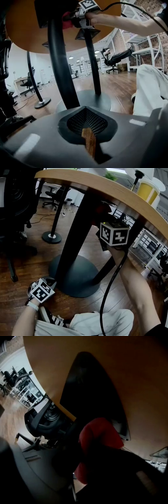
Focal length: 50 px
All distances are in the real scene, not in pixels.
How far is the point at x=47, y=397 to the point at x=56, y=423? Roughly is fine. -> Close to 28 cm.
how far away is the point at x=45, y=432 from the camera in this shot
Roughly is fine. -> I'd estimate 34 cm.
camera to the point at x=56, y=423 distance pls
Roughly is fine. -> 41 cm, roughly.
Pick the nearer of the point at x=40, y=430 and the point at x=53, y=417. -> The point at x=40, y=430, it seems.
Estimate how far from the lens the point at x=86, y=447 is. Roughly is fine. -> Roughly 9 cm from the viewpoint.
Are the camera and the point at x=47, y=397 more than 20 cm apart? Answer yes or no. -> yes
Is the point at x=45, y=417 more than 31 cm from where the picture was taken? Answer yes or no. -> yes
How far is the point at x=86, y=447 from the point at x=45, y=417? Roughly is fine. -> Around 50 cm, point to point.
